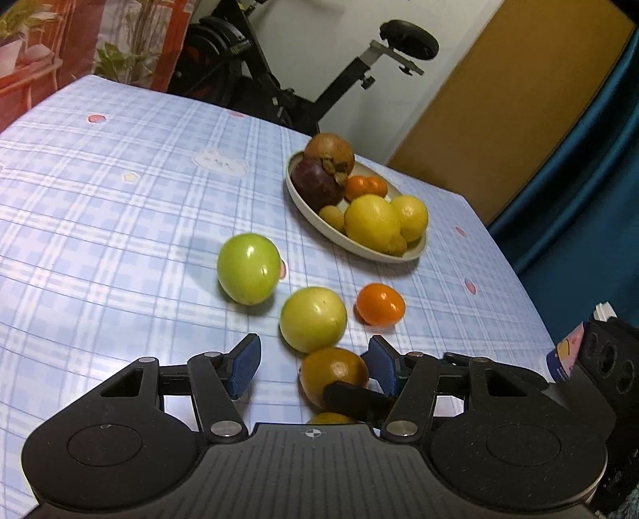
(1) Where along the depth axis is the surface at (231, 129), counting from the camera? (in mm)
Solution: approximately 366 millimeters
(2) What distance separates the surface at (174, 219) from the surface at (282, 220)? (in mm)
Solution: approximately 106 millimeters
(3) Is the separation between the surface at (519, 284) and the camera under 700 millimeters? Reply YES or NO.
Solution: YES
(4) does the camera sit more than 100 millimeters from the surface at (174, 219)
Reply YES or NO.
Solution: YES
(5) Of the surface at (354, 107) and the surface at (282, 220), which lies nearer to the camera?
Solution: the surface at (282, 220)
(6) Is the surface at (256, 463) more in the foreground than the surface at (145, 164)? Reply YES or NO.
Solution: YES
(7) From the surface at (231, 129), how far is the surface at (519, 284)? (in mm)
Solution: approximately 594 millimeters
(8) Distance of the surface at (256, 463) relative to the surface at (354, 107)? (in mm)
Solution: approximately 1308 millimeters
